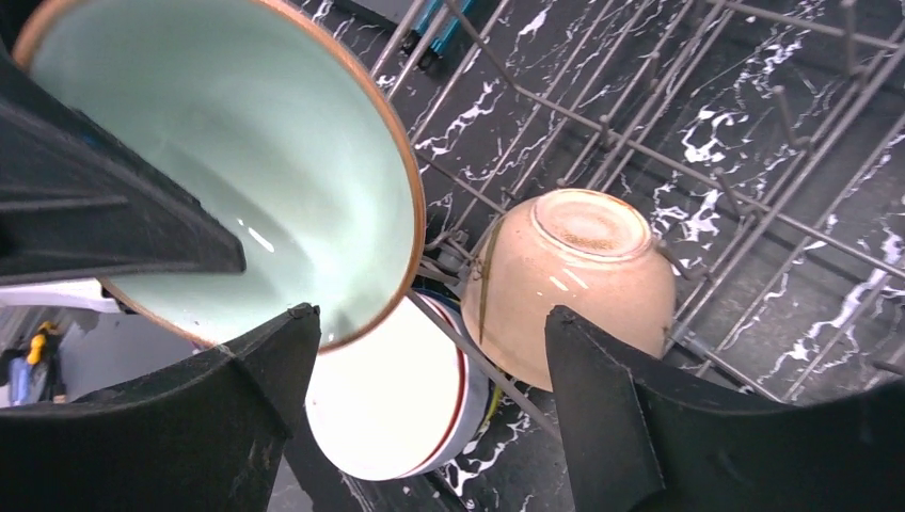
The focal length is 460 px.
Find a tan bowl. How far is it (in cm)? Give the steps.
Pixel: (570, 245)
Opposite edges: (463, 317), (663, 257)
Apparent size = sqrt((663 - 463)**2 + (317 - 257)**2) = 209 px
Real size ~ 10.3 cm
Distance from the camera = focal length * real size / apparent size = 460 * 10.3 / 209 = 22.7 cm
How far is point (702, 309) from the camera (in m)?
0.308
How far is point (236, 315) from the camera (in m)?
0.165
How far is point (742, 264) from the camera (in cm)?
30.2
